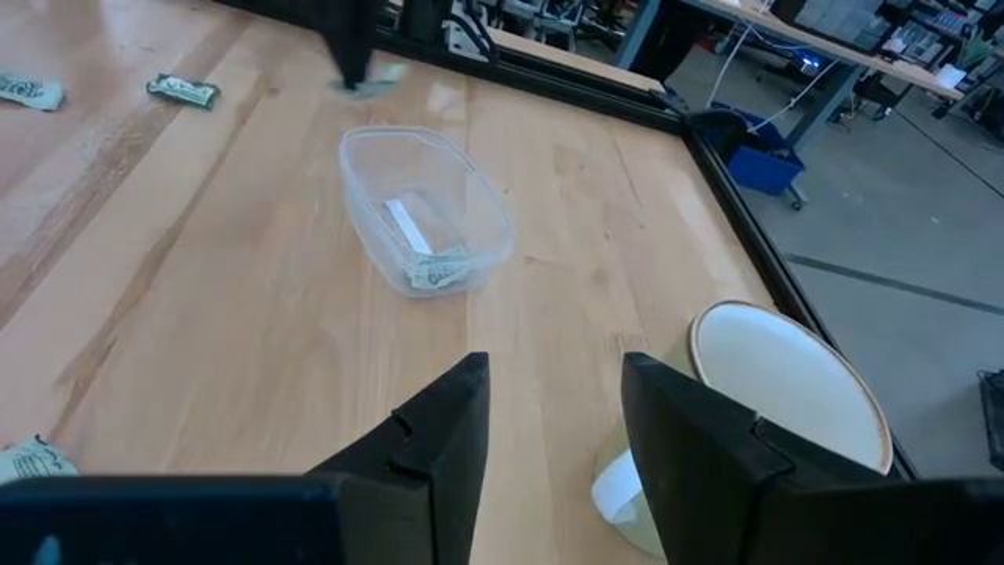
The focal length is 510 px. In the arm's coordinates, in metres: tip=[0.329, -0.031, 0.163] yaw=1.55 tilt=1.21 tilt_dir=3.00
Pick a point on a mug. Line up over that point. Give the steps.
Mug: pixel (793, 394)
Where the gripper would land: below the picture
Error right in the picture ≈ 0.135 m
Error up in the picture ≈ 0.059 m
Picture right, in the arm's axes = (cos(yaw), sin(yaw)) = (cos(1.55), sin(1.55)) = (0.021, 1.000)
Picture up, in the arm's axes = (-sin(yaw), cos(yaw)) = (-1.000, 0.021)
Move = error right · picture right + error up · picture up = 0.135 · (0.021, 1.000) + 0.059 · (-1.000, 0.021) = (-0.056, 0.136) m
Target = tip + move = (0.329, -0.031) + (-0.056, 0.136) = (0.273, 0.105) m
Length of the move = √((-0.056)² + 0.136²) = 0.147 m
Lined up before the move (within 0.02 m)? 0.147 ≥ 0.02, so no
